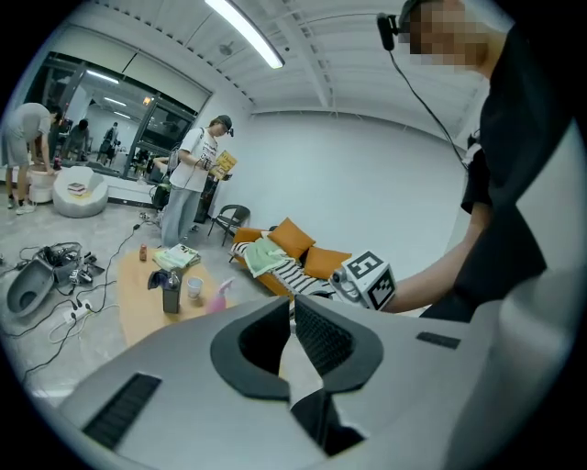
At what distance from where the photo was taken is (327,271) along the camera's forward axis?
147.1cm

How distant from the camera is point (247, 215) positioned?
7.815 ft

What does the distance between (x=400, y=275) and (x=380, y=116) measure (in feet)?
6.858

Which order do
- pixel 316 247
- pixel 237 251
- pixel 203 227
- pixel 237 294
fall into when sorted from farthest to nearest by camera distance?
pixel 203 227 > pixel 316 247 > pixel 237 251 > pixel 237 294

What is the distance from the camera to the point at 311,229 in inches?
73.34

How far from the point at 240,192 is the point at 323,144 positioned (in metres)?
1.693

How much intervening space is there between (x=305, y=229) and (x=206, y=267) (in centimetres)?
135.8

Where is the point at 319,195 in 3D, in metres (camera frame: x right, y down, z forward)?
(0.372, -0.492, 1.834)

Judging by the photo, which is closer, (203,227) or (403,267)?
(403,267)

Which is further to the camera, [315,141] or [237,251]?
[315,141]

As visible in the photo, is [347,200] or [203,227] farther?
[203,227]

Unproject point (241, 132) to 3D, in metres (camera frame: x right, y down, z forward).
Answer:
(-1.141, -2.242, 2.627)

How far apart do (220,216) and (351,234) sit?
2.092 meters

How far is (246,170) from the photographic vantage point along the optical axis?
2.492m

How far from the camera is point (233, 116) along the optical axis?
90.91 inches

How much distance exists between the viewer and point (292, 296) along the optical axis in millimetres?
1202

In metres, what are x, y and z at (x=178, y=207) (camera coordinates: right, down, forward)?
(-1.156, -0.245, 1.163)

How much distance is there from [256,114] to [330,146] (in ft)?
6.948

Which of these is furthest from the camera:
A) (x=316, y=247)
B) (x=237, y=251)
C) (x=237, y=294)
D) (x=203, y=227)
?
(x=203, y=227)

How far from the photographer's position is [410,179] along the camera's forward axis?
4.307 ft

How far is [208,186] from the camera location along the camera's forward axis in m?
2.366

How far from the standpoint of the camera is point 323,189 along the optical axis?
1.813 meters

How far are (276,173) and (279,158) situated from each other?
0.287 meters
